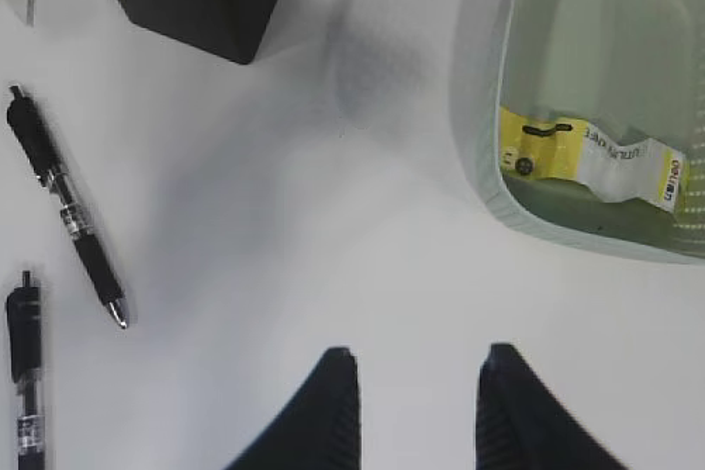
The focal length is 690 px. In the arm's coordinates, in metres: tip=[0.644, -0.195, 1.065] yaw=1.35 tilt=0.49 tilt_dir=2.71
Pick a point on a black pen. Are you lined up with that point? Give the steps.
Black pen: pixel (23, 117)
Going straight down, the gripper lands at: (354, 292)
Gap right in the image ≈ -0.179 m
Gap up in the image ≈ 0.097 m
Image right, in the arm's axes = (cos(yaw), sin(yaw)) = (cos(1.35), sin(1.35)) = (0.219, 0.976)
Image up, in the arm's axes = (-sin(yaw), cos(yaw)) = (-0.976, 0.219)
Move = gap right × image right + gap up × image up = -0.179 × (0.219, 0.976) + 0.097 × (-0.976, 0.219) = (-0.134, -0.153) m
Target = tip + move = (0.644, -0.195) + (-0.134, -0.153) = (0.510, -0.348) m
Length of the move = √((-0.134)² + (-0.153)²) = 0.203 m
Lined up (within 0.02 m)? 0.203 ≥ 0.02, so no
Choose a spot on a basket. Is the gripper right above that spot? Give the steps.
Basket: pixel (659, 26)
Going straight down, the gripper lands at: (354, 292)
Gap right in the image ≈ 0.197 m
Gap up in the image ≈ 0.167 m
Image right, in the arm's axes = (cos(yaw), sin(yaw)) = (cos(1.35), sin(1.35)) = (0.219, 0.976)
Image up, in the arm's axes = (-sin(yaw), cos(yaw)) = (-0.976, 0.219)
Move = gap right × image right + gap up × image up = 0.197 × (0.219, 0.976) + 0.167 × (-0.976, 0.219) = (-0.120, 0.229) m
Target = tip + move = (0.644, -0.195) + (-0.120, 0.229) = (0.524, 0.034) m
Length of the move = √((-0.120)² + 0.229²) = 0.259 m
Lined up (within 0.02 m)? 0.259 ≥ 0.02, so no
